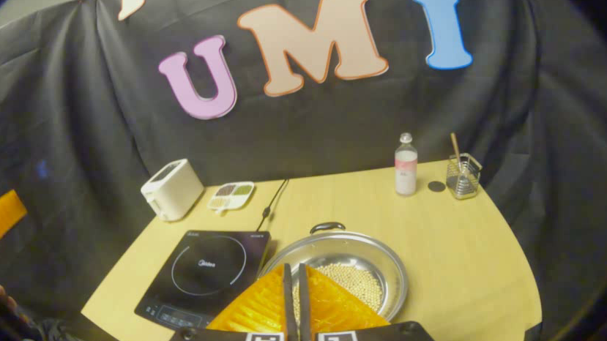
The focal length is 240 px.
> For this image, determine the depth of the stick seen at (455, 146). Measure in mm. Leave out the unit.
583
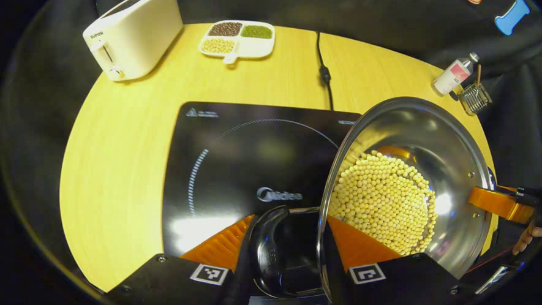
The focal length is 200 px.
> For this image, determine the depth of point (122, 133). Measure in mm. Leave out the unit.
248
